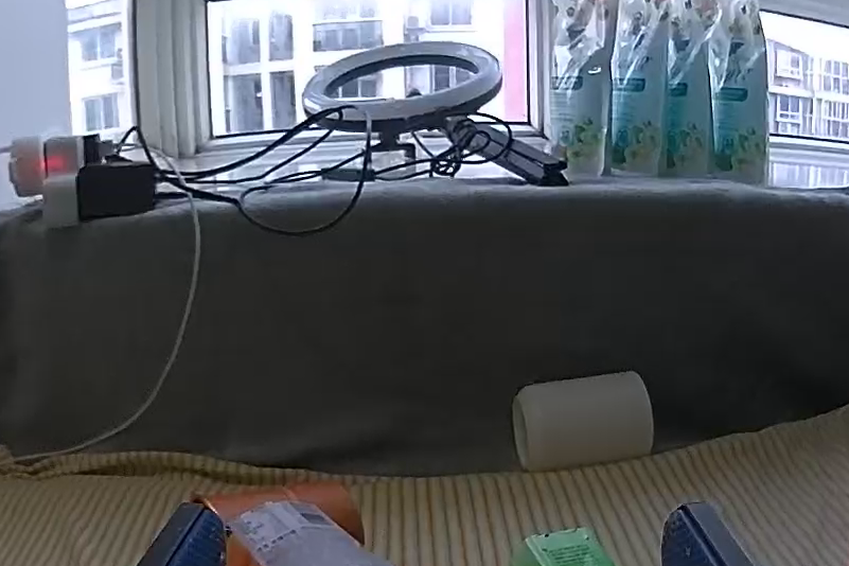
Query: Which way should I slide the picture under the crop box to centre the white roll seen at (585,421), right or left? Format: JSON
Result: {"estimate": "left"}
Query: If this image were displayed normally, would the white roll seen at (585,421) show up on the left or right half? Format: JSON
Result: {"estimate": "right"}
